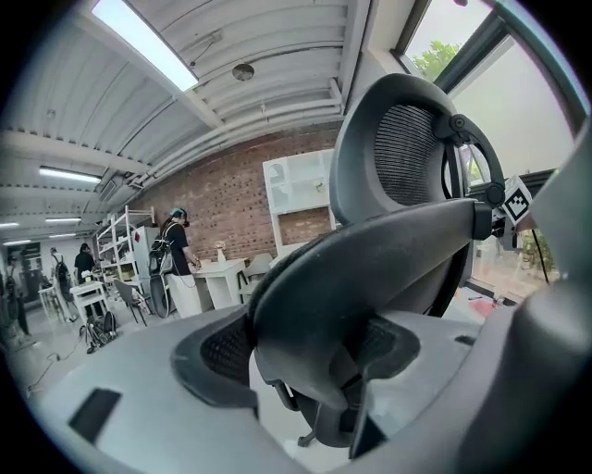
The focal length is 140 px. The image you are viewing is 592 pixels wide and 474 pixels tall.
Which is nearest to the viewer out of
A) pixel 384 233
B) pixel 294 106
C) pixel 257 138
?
pixel 384 233

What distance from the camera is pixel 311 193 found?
1.635m

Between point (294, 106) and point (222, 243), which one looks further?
point (222, 243)

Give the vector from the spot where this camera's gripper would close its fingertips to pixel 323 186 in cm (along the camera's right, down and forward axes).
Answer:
(29.8, -62.8, 147.0)

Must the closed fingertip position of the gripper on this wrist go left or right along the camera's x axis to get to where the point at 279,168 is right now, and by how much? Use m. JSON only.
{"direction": "left", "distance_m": 0.219}

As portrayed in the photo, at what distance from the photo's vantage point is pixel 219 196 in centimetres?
204.1

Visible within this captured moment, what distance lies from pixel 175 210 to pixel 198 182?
3.771 feet

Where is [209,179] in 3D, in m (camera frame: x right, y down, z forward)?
(-1.476, -0.947, 2.039)

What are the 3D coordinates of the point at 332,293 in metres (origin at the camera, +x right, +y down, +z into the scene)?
(0.016, 0.027, 0.061)

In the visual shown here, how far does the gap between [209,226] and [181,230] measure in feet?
3.006

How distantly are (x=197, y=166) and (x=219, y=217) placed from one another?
1.095m

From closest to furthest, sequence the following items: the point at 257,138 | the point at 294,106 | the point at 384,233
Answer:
the point at 384,233 < the point at 294,106 < the point at 257,138

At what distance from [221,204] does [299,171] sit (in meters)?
1.336

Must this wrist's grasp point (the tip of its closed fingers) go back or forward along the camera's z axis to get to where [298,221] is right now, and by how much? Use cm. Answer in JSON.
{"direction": "forward", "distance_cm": 183.3}

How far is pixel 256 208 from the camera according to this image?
6.531 feet

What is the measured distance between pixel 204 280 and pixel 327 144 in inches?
103.51

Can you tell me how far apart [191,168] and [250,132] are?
1.300m

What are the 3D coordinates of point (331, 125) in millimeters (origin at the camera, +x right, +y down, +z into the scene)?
(525, -1685, 1788)

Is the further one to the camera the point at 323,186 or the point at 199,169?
the point at 199,169

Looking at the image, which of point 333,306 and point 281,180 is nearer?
point 333,306

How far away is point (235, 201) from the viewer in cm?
201.8

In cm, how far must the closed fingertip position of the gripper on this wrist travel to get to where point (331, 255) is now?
6.8

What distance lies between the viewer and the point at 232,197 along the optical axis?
2.018 meters

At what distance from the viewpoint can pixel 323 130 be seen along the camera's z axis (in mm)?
1806

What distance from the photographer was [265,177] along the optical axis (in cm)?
161.7

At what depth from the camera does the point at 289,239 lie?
77.68 inches

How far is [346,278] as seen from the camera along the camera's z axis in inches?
2.37
